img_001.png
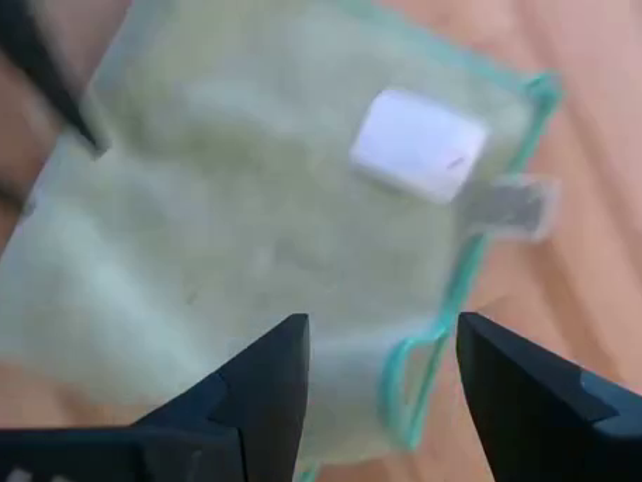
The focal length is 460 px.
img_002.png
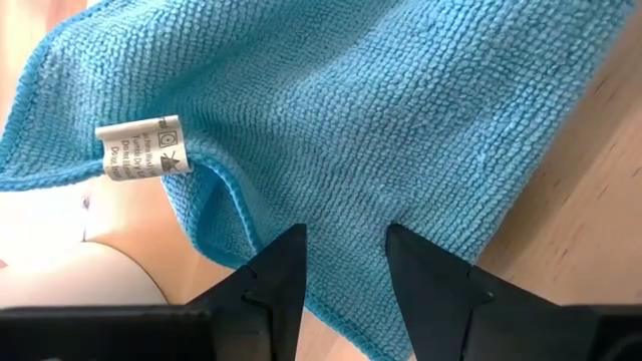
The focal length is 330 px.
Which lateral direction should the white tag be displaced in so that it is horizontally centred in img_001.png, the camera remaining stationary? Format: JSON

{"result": "left"}

